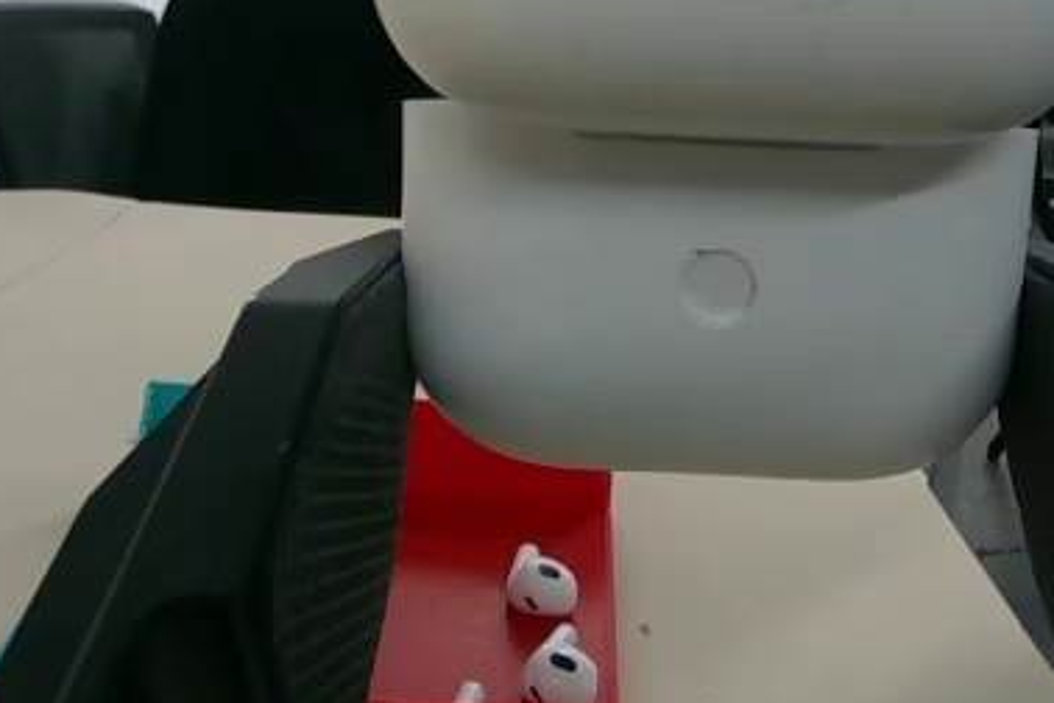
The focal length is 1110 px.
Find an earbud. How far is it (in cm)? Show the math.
Pixel: (539, 584)
Endpoints: (512, 573), (578, 595)
Size in the image = √((578 − 512)² + (595 − 573)²) = 70 px
Actual size ≈ 1.8 cm
Depth = focal length × actual size / size in the image = 1110 × 1.8 / 70 = 28.5 cm
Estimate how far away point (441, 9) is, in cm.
7.7
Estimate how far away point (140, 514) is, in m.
0.063
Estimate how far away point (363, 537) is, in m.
0.078
